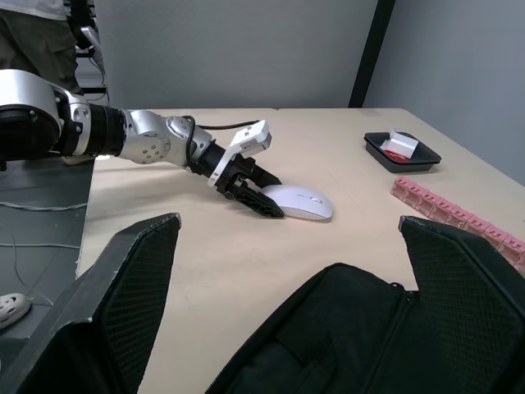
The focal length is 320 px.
Question: Figure out the length of the small white mouse @ x=301, y=203. Report lengths in m.
Answer: About 0.099 m.

Question: Camera-to-small white mouse @ x=301, y=203 range in m?
Answer: About 0.465 m.

